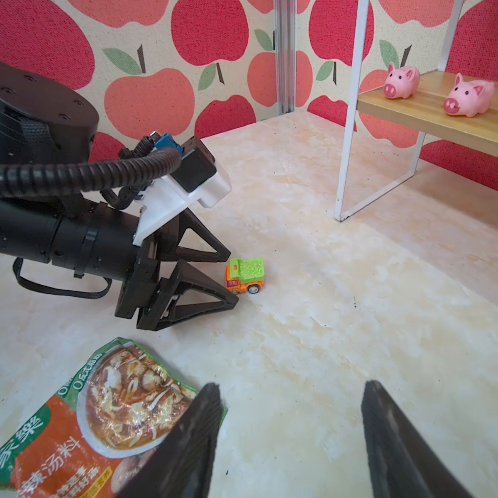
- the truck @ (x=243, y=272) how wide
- Best guess: 4.2cm.
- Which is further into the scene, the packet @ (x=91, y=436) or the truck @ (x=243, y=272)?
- My answer is the truck.
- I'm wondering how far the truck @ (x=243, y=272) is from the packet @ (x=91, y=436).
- 17.6cm or so.
